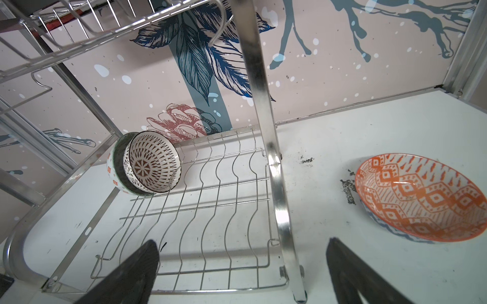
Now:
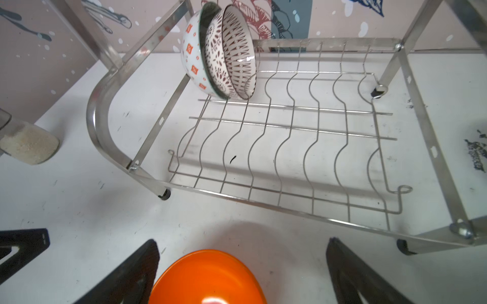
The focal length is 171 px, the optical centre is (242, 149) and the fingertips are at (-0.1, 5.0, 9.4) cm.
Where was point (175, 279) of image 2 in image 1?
out of view
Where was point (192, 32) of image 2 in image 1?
[110, 158]
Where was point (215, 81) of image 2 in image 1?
[135, 186]
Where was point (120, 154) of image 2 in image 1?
[35, 276]
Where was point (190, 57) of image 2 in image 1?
[110, 175]
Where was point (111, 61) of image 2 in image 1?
[31, 201]
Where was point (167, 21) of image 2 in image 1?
[98, 150]
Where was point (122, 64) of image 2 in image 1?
[44, 200]
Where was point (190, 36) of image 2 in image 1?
[109, 161]
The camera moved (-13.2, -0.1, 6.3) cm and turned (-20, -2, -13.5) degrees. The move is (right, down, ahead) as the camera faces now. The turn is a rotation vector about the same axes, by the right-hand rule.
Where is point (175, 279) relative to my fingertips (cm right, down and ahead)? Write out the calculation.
In image 1: out of view, so can't triangulate
Depth ≈ 16.5 cm
Right of the camera ≈ -6.6 cm
Down from the camera ≈ 11.8 cm
From the fingertips = (right, down, depth) - fingertips = (-6.6, 11.8, 16.5) - (-0.1, 5.0, 9.4) = (-6.5, 6.8, 7.1) cm
Would the fingertips close on that exact spot? no
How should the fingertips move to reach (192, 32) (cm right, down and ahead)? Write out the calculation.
In image 1: (110, 158)
Lens distortion: small
Without the rotation = (110, 158) rotated by (20, 2, 13.5) degrees = (119, 65)
Disparity in x = 119 - 192 = -73 px
Pixels from centre = 119 - 242 = -123 px
Depth = (focal length · move right - pixels from centre · move ahead) / disparity = (171 · (-13.2) - (-123) · 6.3) / (-73) = (-2257.2 - (-774.9)) / (-73) = -1482.3 / (-73) = 20.3 cm
Right of the camera ≈ -5.9 cm
Down from the camera ≈ -13.1 cm
From the fingertips = (right, down, depth) - fingertips = (-5.9, -13.1, 20.3) - (-0.1, 5.0, 9.4) = (-5.8, -18.1, 10.9) cm
Would the fingertips close on that exact spot? no
